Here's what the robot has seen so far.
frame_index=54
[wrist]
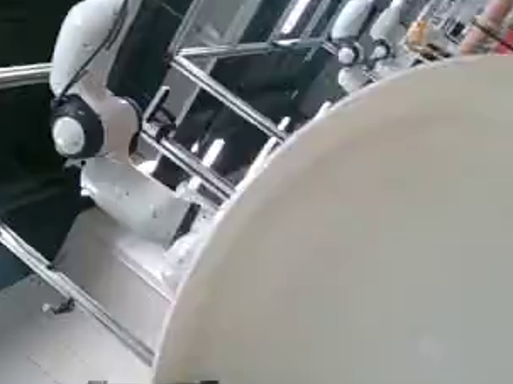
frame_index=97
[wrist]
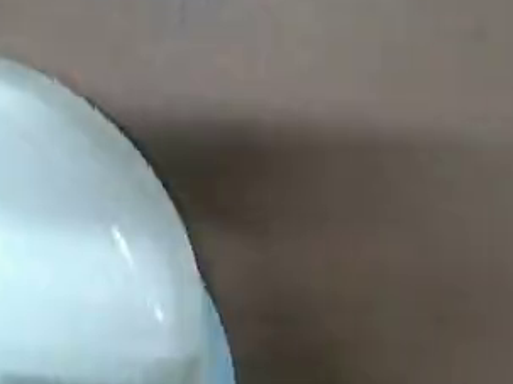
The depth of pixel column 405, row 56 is 0.7 feet.
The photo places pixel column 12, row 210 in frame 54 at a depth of 17.3 feet.
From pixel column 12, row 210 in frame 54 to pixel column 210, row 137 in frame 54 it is 7.0 feet.
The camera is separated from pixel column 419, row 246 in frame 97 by 0.7 feet.
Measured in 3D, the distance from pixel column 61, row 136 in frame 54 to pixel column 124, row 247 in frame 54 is 15.6 feet.
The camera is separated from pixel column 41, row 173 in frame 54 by 18.2 feet.
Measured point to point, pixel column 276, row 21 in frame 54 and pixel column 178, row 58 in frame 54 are 11.6 feet apart.
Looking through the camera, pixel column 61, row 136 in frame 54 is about 3.8 feet away.
